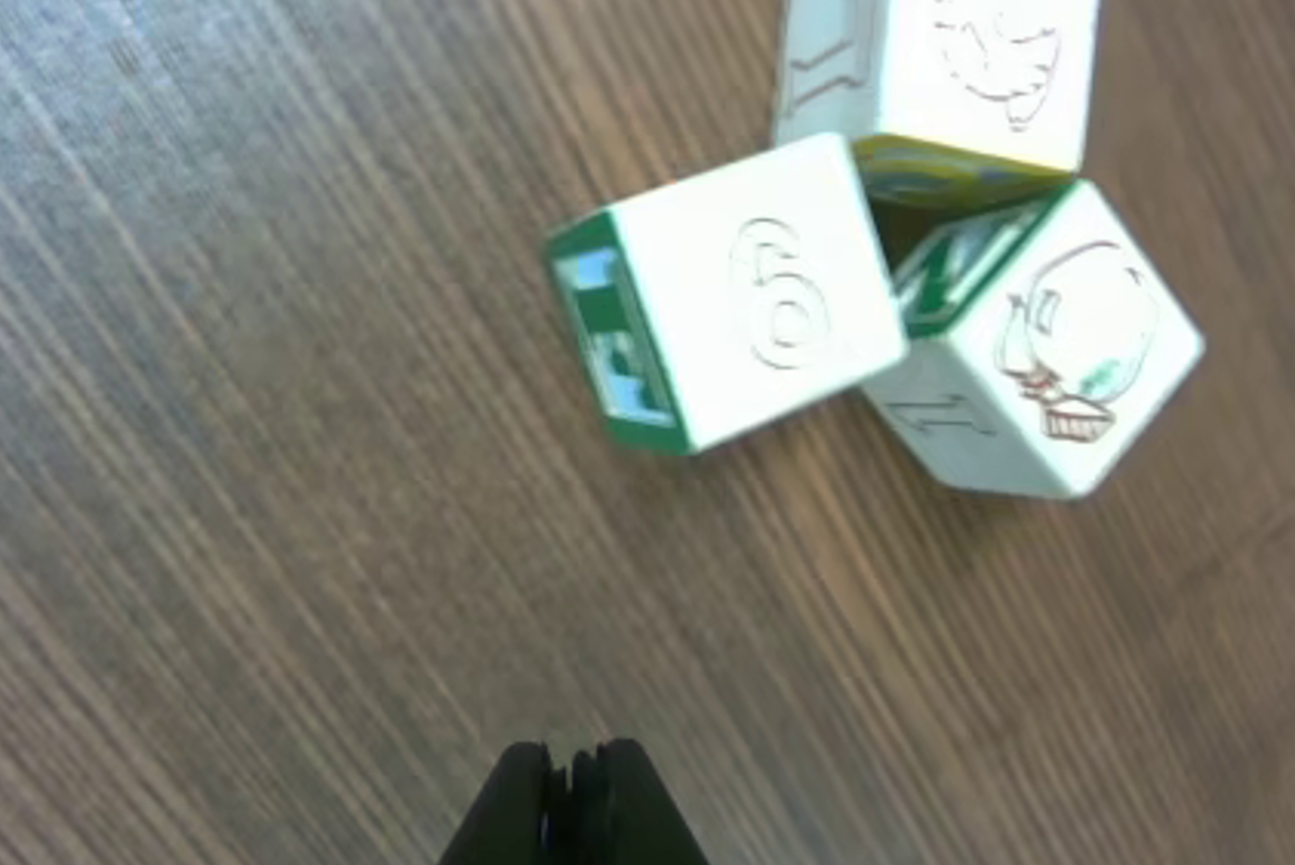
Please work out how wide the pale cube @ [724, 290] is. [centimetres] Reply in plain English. The pale cube @ [724, 290]: about 3.9 centimeters.
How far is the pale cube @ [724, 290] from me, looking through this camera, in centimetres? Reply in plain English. About 11.2 centimeters from the camera.
